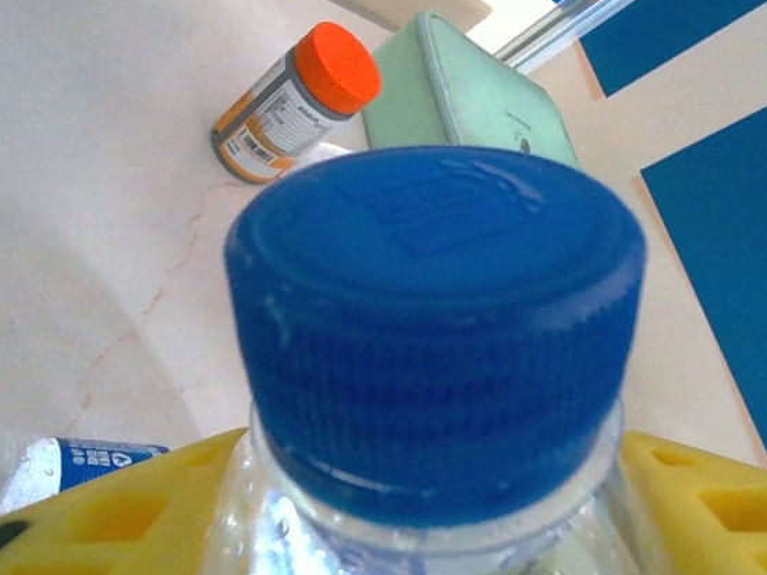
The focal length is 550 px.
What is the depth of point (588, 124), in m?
0.747
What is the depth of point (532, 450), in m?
0.063
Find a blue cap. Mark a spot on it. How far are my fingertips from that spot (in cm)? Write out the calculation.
Where the fingertips would meet: pixel (440, 460), depth: about 9.4 cm
Blue cap: pixel (435, 298), depth: about 5.9 cm
Forward = object depth - fingertip depth = 5.9 - 9.4 = -3.5 cm
Right of the fingertips: about -0.1 cm
Down from the fingertips: about -3.0 cm
Total distance = sqrt(forward^2 + right^2 + down^2) = sqrt((-3.5)^2 + (-0.1)^2 + (-3.0)^2) = 4.6 cm
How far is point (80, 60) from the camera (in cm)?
30.9
